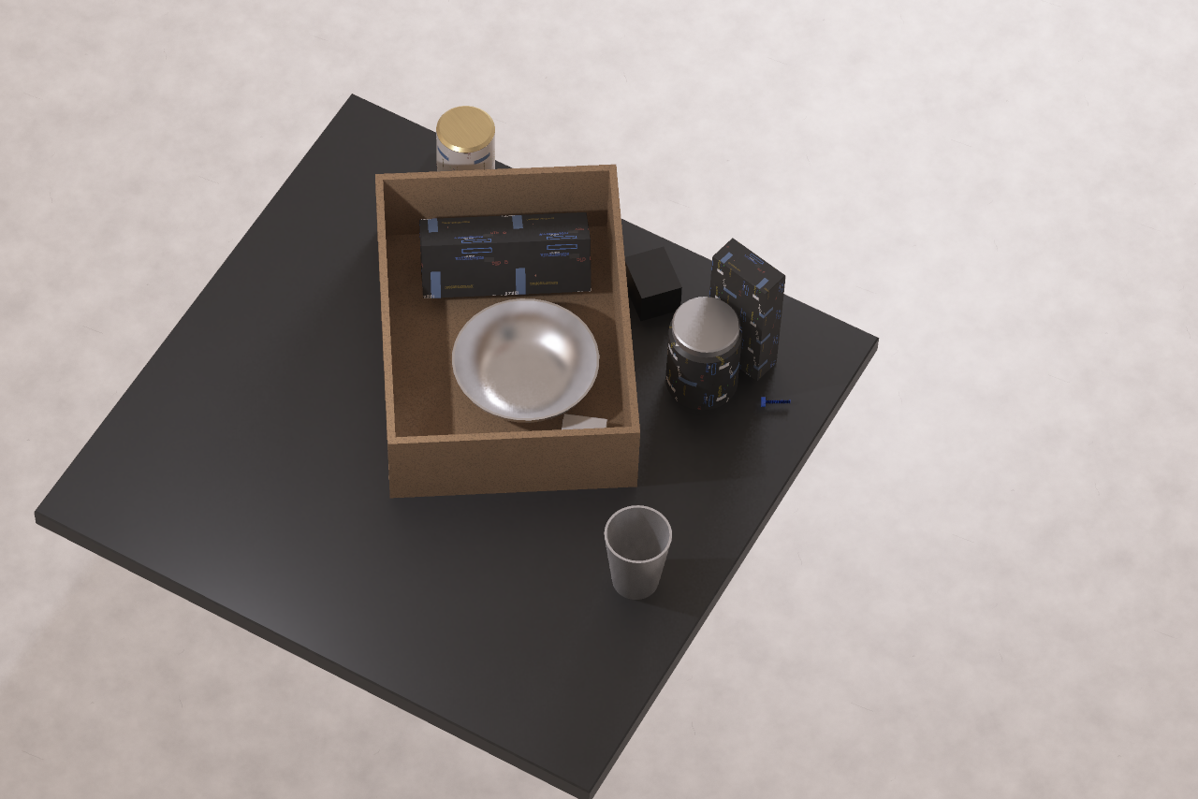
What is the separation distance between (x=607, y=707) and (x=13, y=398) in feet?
5.204

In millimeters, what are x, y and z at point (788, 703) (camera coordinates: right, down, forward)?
(270, 433, 5664)

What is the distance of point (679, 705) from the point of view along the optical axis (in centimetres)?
565.7

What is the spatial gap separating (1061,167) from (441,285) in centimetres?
159.0

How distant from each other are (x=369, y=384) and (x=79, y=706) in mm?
975

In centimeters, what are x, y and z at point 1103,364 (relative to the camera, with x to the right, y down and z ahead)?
(76.2, -5.3, 600.1)

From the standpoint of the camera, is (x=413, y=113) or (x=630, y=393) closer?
(x=630, y=393)

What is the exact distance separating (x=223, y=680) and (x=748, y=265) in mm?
1266

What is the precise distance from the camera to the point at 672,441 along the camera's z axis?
15.956ft

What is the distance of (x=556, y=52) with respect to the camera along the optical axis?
6.309 meters

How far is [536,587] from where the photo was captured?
15.563ft

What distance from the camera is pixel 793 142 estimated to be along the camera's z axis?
6220 millimetres

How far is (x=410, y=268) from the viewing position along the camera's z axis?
4.995 meters

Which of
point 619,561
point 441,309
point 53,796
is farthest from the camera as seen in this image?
point 53,796

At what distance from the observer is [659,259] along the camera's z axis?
195.03 inches

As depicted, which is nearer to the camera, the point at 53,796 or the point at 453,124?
the point at 453,124

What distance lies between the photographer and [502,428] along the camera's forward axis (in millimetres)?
4864
